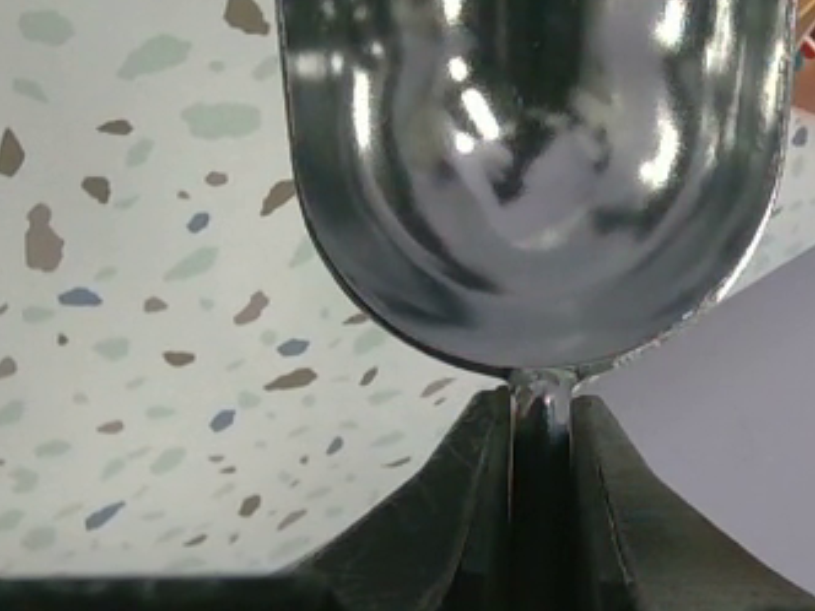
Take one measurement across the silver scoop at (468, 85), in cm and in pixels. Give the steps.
True span ≈ 6.4 cm
Endpoints: (288, 85), (789, 85)
Span in the image = 789 - 288 = 501 px
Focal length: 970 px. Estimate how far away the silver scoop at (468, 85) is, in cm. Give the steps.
Depth = focal length · true span / span in the image = 970 · 6.4 / 501 = 12.4 cm
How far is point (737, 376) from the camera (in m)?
0.695
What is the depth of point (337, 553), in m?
0.079
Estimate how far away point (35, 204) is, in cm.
30.5
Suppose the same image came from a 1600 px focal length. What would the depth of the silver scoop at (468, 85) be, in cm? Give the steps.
Depth = focal length · true span / span in the image = 1600 · 6.4 / 501 = 20.4 cm
